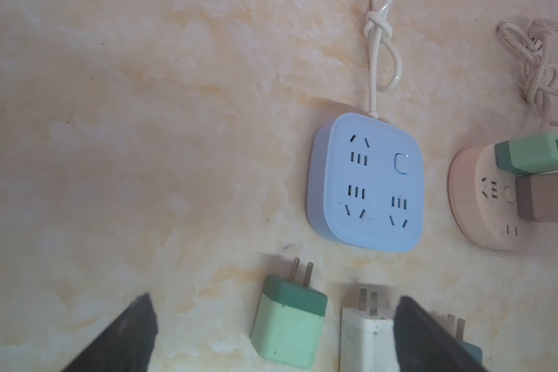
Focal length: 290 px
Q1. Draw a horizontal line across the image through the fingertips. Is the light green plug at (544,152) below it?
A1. No

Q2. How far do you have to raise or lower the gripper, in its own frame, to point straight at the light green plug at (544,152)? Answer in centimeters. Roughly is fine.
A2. Down by 3 cm

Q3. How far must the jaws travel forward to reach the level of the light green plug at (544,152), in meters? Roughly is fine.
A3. About 0.16 m

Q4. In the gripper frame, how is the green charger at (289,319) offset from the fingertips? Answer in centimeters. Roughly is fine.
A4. Right by 1 cm, down by 9 cm and forward by 6 cm

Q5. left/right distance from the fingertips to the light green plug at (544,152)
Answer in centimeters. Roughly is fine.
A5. Right by 24 cm

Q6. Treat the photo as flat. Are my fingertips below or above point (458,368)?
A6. Above

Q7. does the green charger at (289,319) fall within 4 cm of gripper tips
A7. No

